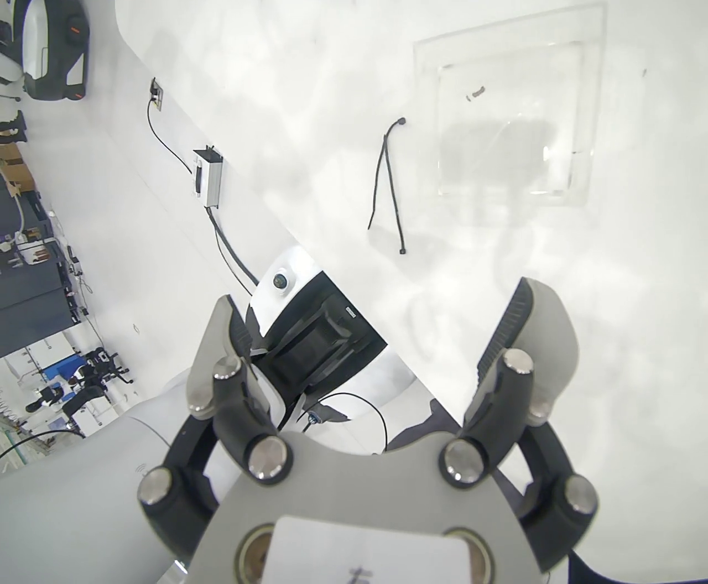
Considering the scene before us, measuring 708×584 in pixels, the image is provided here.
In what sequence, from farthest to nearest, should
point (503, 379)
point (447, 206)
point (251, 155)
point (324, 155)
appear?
point (251, 155), point (324, 155), point (447, 206), point (503, 379)

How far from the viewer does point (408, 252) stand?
0.24 m

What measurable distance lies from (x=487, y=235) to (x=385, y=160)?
0.10 m

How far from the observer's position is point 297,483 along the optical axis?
0.06 metres

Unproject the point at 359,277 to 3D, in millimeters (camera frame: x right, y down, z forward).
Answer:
(-5, 0, 272)

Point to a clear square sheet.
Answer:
[509, 110]

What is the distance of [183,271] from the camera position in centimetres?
182.5

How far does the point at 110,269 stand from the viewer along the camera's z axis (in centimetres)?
248.9

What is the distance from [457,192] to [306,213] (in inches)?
5.91

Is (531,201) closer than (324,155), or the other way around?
(531,201)

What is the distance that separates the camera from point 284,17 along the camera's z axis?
8.27 inches

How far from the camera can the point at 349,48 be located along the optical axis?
197mm

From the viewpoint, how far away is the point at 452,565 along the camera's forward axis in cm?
4.1

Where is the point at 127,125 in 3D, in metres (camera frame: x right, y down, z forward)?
(-1.612, -1.022, 1.611)

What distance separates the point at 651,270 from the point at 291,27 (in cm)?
32.5

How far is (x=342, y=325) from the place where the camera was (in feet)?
2.96

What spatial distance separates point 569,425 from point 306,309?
31.06 inches
